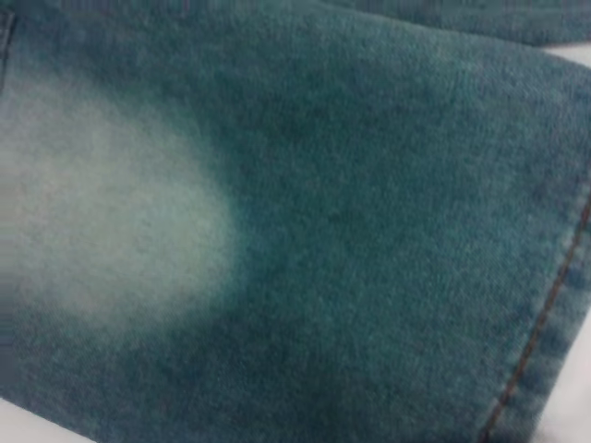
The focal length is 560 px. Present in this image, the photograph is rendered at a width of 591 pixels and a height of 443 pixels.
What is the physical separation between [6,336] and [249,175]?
113 mm

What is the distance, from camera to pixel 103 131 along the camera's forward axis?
0.232 meters

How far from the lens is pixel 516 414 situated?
186mm

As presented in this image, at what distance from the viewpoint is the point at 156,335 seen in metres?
0.210

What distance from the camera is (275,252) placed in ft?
0.689

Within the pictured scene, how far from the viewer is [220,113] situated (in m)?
0.225

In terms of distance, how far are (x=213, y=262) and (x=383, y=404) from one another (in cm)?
8.0

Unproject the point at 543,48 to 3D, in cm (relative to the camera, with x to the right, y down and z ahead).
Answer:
(9.0, -6.5, 20.9)

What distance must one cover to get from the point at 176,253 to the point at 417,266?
91 mm

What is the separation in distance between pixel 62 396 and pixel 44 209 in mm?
74

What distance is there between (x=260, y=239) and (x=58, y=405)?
97mm

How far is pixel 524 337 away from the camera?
0.623ft

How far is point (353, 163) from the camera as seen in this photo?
0.700 ft

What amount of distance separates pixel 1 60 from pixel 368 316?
0.628ft

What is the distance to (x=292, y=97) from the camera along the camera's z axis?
21.9 cm

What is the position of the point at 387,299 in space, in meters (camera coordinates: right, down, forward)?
(0.031, 0.027, 0.200)

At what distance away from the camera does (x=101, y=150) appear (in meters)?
0.230

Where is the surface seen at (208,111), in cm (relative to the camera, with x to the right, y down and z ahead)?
(-3.8, -4.5, 22.6)
